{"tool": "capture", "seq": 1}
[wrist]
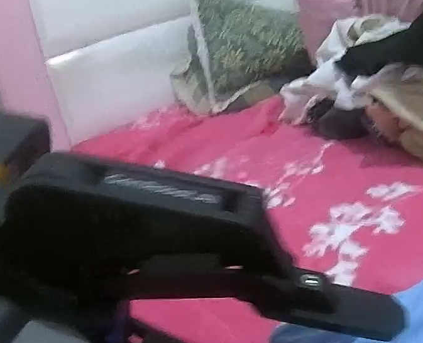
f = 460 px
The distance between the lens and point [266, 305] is 15 centimetres.
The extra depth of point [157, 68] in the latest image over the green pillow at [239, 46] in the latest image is 14 centimetres.
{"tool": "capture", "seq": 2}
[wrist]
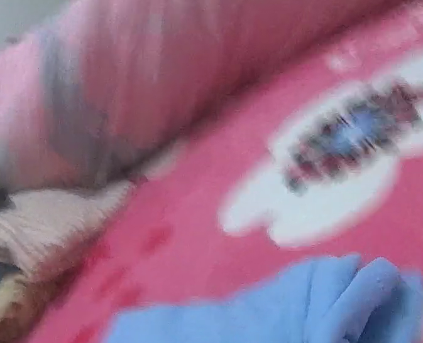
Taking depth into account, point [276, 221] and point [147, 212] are 28 centimetres apart.
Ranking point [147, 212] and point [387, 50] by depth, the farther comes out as point [147, 212].
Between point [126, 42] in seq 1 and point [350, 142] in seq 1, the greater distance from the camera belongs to point [126, 42] in seq 1.
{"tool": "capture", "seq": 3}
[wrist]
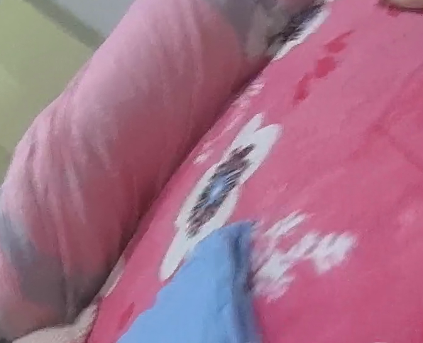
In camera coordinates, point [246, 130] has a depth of 69 centimetres.
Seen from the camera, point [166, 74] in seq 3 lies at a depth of 85 centimetres.
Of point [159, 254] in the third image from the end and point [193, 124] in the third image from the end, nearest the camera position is point [159, 254] in the third image from the end.
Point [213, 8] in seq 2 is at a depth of 60 centimetres.
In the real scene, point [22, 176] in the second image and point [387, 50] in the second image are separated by 59 centimetres, point to point.
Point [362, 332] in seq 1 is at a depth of 15 centimetres.
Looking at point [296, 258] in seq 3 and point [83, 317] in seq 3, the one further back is point [83, 317] in seq 3.
